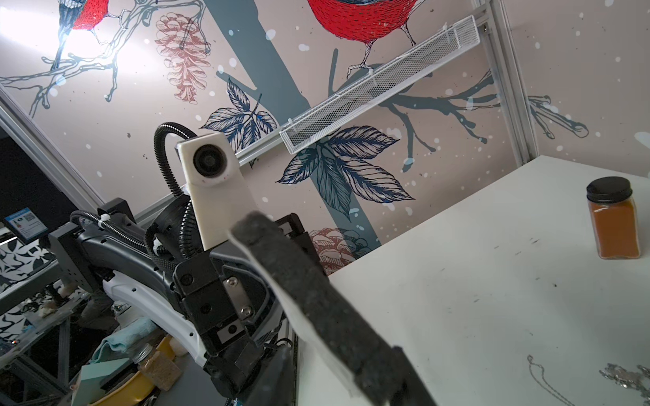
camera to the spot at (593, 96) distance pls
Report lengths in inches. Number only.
19.3
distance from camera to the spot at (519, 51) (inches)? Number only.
23.5
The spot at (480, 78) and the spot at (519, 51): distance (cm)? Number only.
9.0
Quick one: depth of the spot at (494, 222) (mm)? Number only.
545
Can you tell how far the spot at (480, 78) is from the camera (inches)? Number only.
25.9
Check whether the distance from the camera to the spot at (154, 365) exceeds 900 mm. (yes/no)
no
